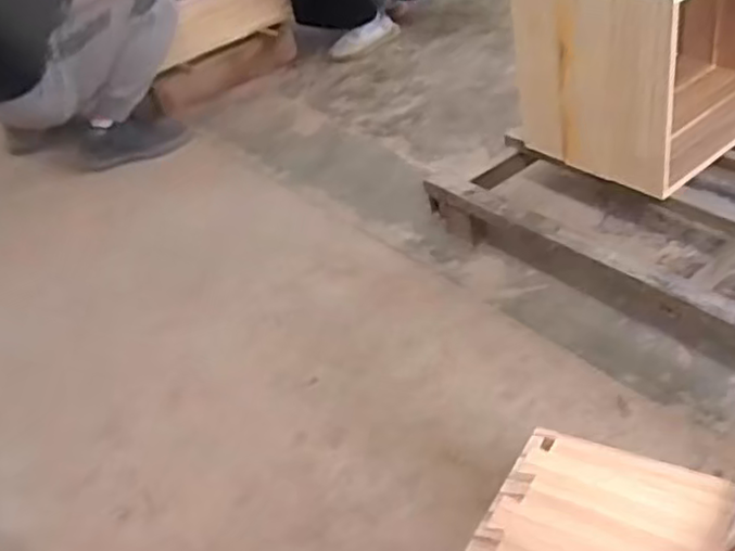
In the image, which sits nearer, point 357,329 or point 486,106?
point 357,329

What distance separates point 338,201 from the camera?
165.6 cm

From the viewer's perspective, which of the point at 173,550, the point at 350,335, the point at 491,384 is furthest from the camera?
the point at 350,335

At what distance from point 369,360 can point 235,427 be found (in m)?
0.234

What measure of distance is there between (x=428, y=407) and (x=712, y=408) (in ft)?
1.455

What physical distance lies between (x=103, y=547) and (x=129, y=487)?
0.101 meters

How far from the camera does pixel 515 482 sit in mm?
396

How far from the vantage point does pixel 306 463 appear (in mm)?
1117

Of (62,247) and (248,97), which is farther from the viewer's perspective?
(248,97)

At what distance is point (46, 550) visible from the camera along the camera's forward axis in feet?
3.565

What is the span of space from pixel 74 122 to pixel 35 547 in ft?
3.725

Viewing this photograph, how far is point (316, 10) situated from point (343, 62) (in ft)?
0.507

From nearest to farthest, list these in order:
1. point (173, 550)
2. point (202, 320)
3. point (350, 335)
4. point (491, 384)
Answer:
point (173, 550) → point (491, 384) → point (350, 335) → point (202, 320)

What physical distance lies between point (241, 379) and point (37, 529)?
34.7 cm

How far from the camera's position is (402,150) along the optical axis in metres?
1.764

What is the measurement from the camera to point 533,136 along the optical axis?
1.410m

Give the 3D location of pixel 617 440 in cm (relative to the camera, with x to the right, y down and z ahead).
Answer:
(36.6, 24.4, 101.2)

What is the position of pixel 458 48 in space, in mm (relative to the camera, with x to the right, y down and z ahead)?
(280, -674, 2175)

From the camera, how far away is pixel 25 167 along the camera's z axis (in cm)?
207.9

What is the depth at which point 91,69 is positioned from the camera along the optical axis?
186.6 cm

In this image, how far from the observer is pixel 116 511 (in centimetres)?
112.1

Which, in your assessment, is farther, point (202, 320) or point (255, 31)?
point (255, 31)

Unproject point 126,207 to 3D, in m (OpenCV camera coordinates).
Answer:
(-0.528, -0.151, 1.829)
